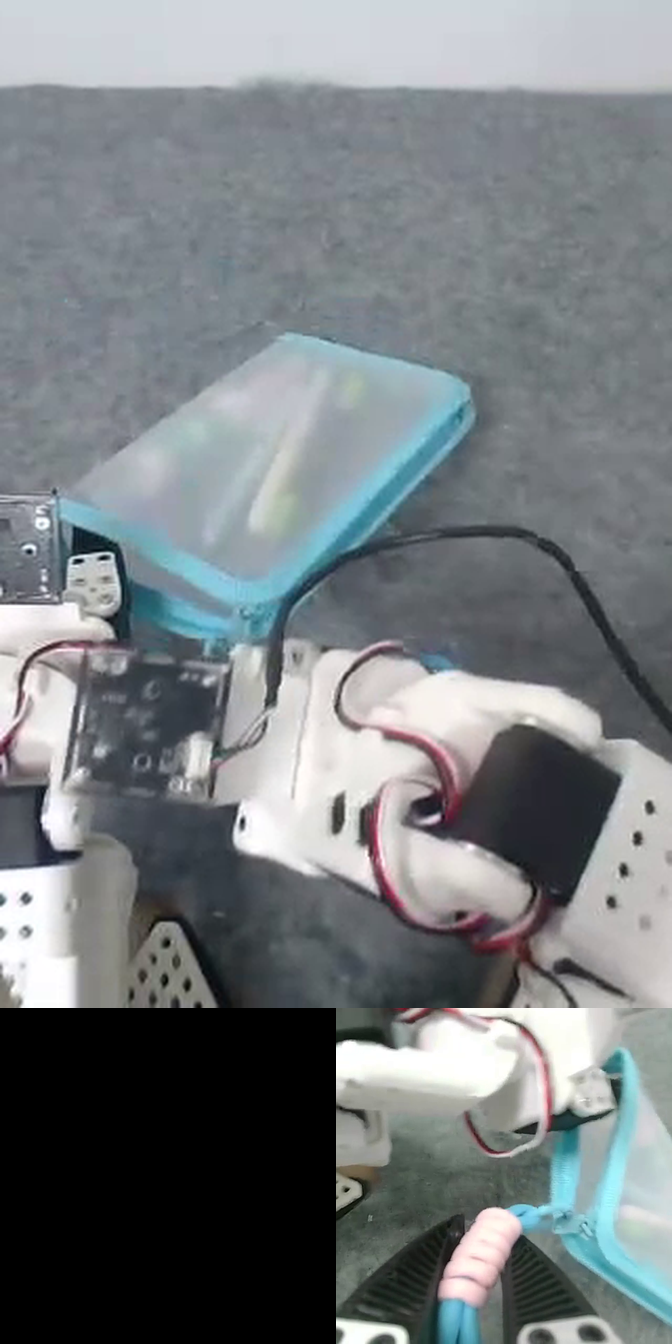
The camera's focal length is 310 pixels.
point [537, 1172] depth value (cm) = 28.5
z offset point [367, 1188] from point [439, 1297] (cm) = 15.0
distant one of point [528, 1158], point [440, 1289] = point [528, 1158]
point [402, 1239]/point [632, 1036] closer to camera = point [402, 1239]
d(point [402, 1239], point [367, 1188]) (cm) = 4.9
